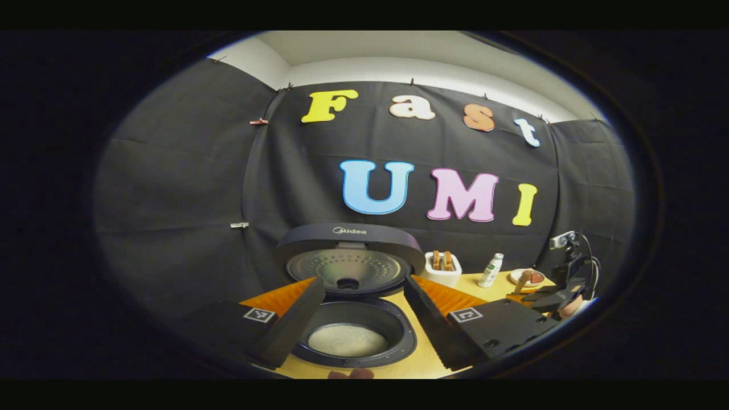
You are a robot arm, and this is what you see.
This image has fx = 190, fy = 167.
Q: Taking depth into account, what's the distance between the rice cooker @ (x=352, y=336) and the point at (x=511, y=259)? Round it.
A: 88 cm
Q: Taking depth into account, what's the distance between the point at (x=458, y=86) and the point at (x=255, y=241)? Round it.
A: 160 cm
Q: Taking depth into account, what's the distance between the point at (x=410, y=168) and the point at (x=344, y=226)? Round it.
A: 66 cm
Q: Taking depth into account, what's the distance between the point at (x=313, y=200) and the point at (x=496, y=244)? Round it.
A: 96 cm
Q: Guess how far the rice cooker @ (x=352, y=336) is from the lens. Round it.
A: 31 cm
